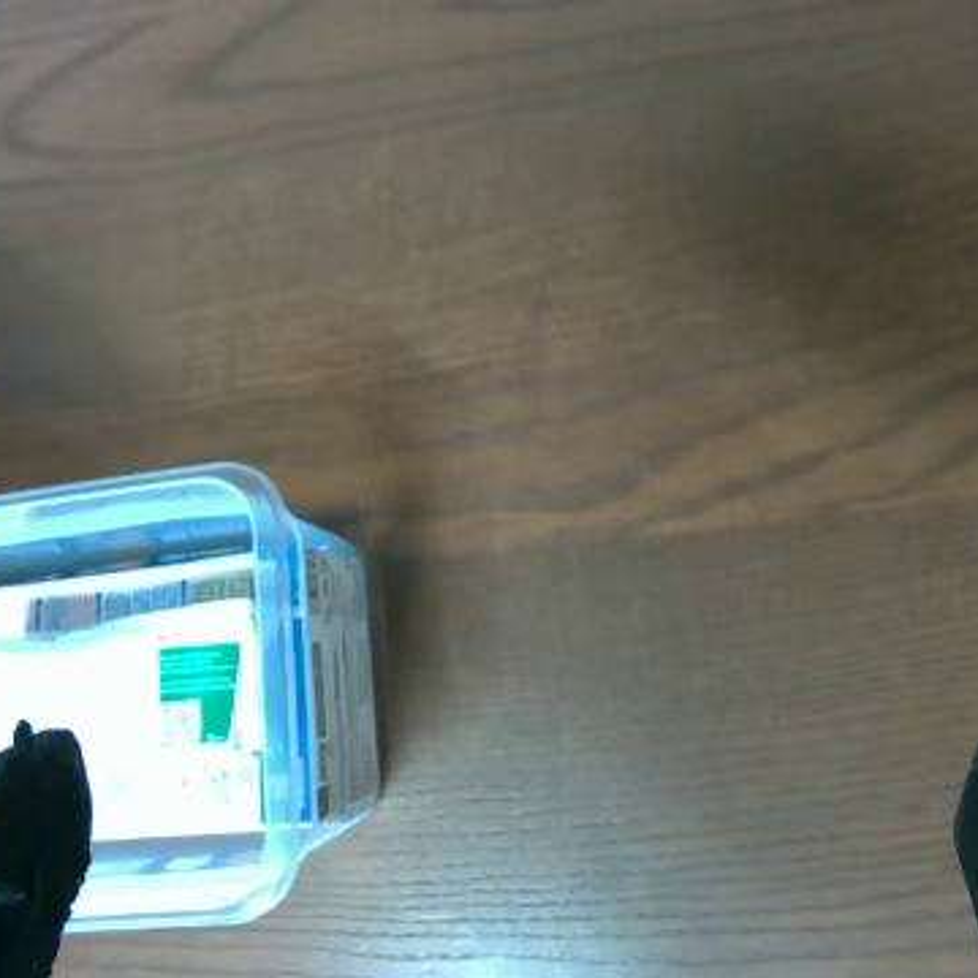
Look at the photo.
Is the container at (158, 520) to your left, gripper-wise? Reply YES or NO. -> YES.
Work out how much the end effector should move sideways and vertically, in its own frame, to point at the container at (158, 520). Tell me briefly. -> Shift 0.125 m to the left and 0.065 m down.
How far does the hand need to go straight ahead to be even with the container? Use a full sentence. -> Along where the gripper points, the separation between its tips and the container is 0.196 m.
